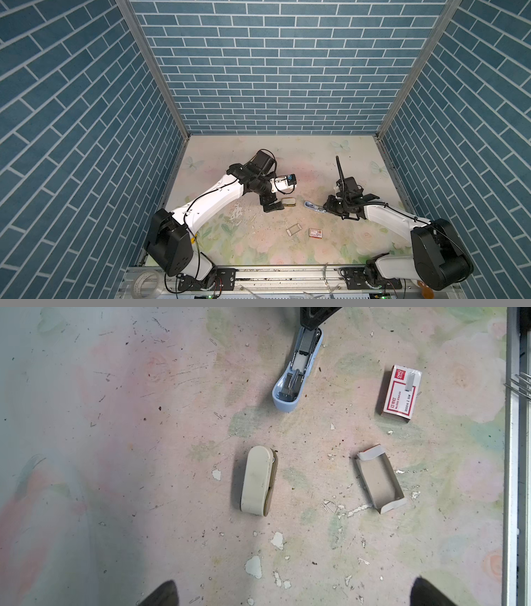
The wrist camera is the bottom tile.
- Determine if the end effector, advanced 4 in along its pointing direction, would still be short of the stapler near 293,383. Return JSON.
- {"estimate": true}
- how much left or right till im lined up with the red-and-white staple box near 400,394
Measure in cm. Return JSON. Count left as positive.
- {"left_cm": -11.8}
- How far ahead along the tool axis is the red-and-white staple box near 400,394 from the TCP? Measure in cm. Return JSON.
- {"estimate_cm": 18.8}
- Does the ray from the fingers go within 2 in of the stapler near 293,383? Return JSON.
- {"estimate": true}
